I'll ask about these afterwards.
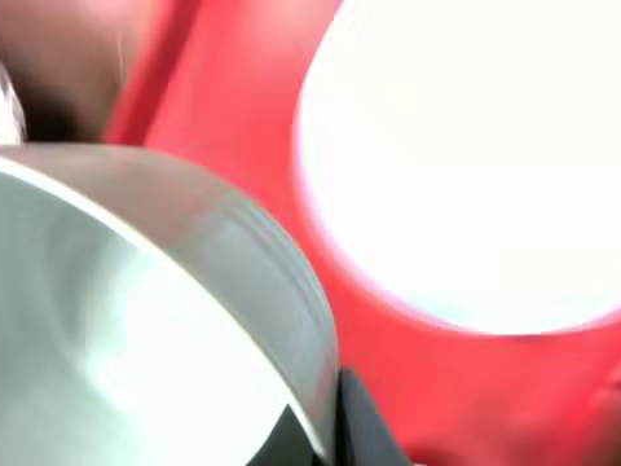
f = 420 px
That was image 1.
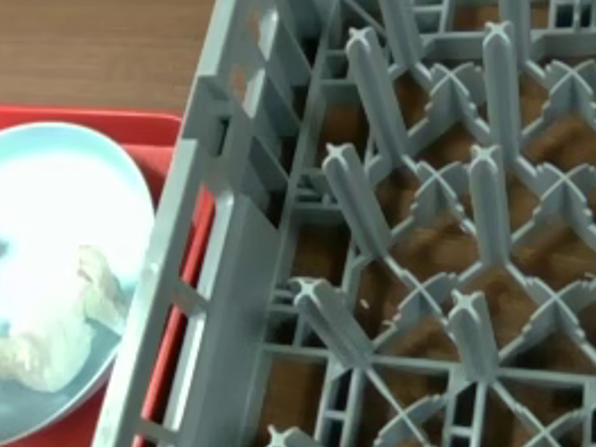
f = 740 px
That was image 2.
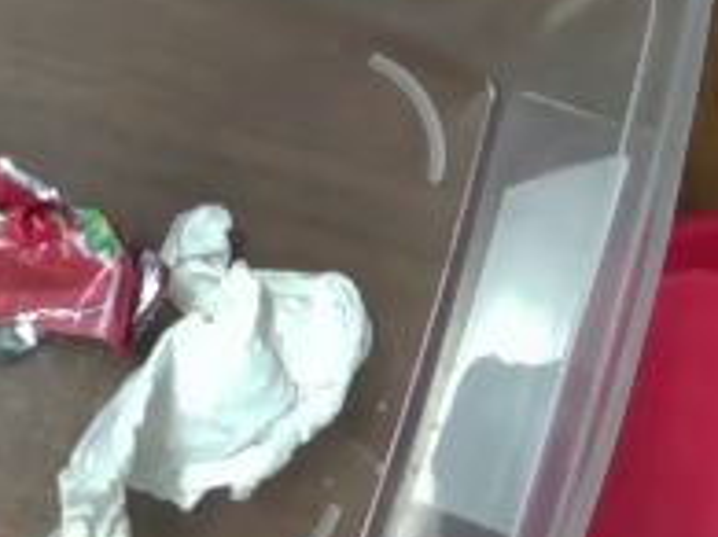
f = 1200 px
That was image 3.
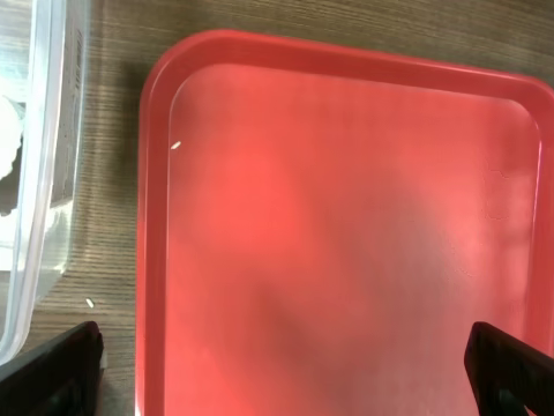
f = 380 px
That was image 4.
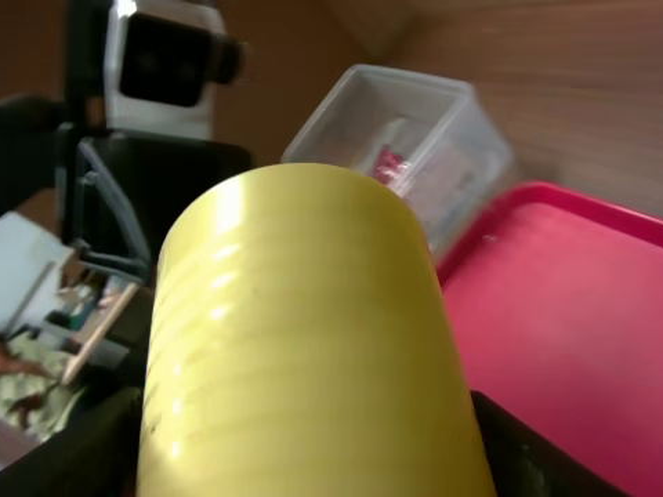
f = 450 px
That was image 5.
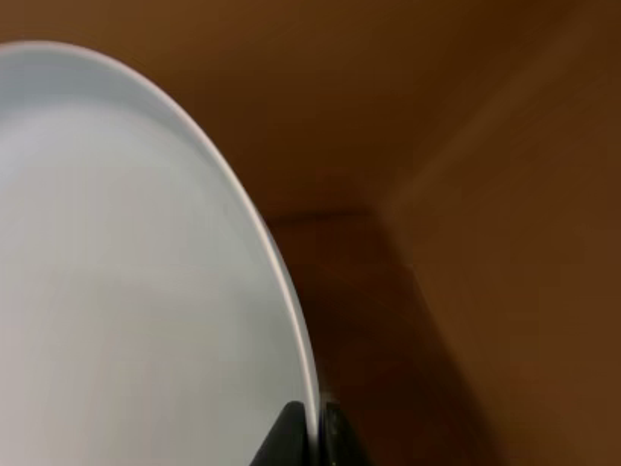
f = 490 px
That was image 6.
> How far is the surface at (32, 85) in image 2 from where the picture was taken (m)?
approx. 0.472 metres
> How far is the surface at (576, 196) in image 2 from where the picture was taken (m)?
approx. 0.299 metres
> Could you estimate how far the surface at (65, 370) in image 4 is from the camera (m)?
approx. 0.081 metres
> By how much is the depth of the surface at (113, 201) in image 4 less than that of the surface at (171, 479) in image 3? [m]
0.076 metres
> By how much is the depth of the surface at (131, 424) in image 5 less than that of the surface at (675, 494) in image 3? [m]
0.243 metres
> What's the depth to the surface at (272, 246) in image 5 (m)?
approx. 0.082 metres
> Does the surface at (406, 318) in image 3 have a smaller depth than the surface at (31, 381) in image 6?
no
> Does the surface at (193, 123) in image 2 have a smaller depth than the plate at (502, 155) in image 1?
no
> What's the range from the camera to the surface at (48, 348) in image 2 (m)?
approx. 0.368 metres
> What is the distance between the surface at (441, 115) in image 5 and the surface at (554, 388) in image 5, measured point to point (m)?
approx. 0.348 metres
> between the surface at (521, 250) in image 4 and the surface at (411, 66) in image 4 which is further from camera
the surface at (521, 250) in image 4
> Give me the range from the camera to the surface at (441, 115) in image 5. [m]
approx. 0.553 metres
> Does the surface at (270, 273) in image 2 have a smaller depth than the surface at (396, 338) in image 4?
no
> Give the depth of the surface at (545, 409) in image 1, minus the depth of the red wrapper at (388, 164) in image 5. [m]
-0.378 metres
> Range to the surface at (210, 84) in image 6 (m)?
approx. 0.363 metres
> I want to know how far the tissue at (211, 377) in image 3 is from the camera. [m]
approx. 0.271 metres
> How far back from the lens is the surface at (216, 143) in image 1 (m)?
approx. 0.262 metres
